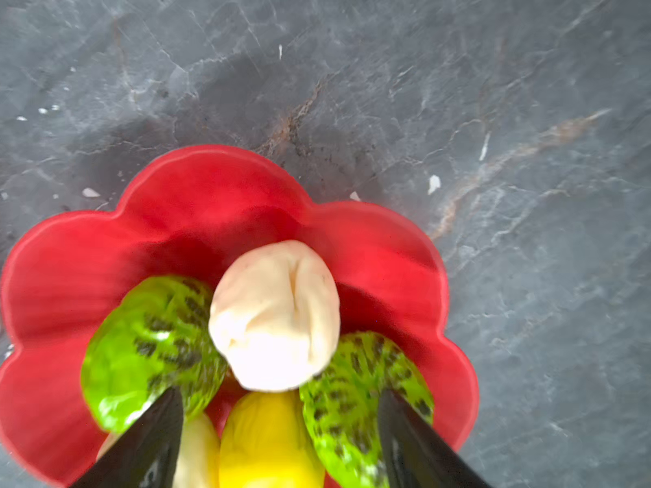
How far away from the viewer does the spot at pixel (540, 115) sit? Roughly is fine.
7 in
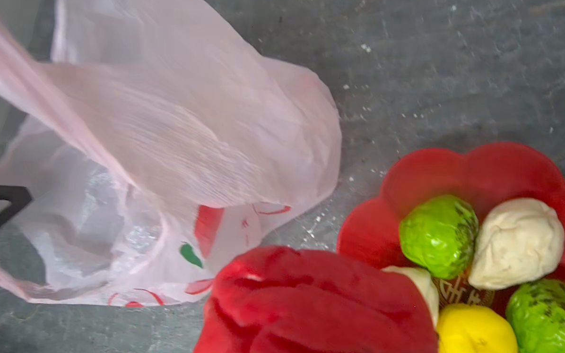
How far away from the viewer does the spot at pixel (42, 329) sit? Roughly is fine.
19 in
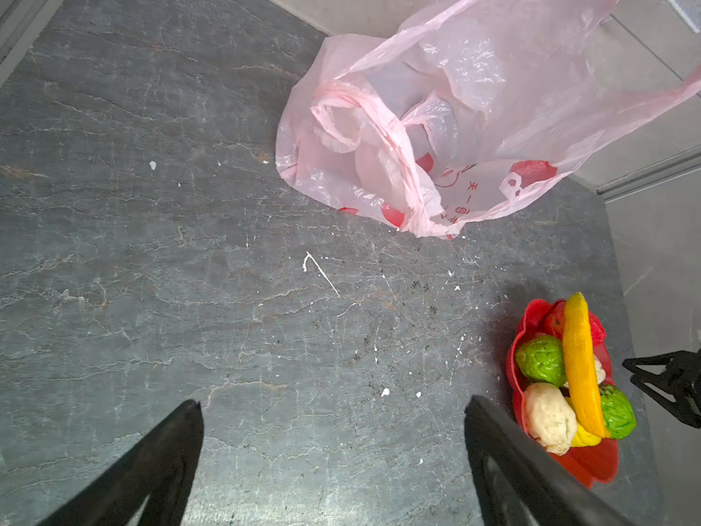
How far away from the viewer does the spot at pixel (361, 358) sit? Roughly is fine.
15 in
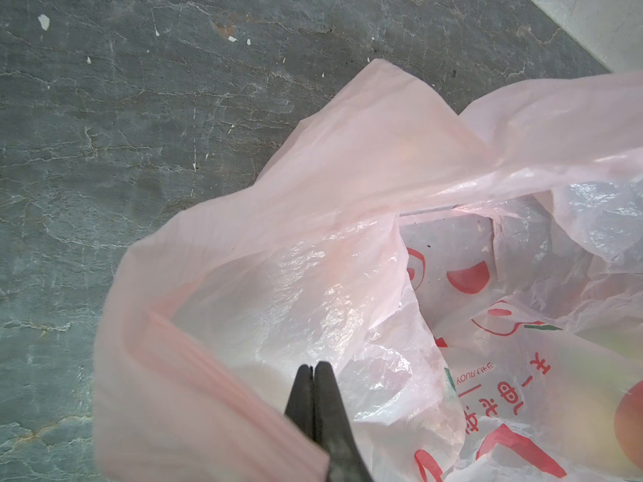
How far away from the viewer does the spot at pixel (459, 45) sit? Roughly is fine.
13 in
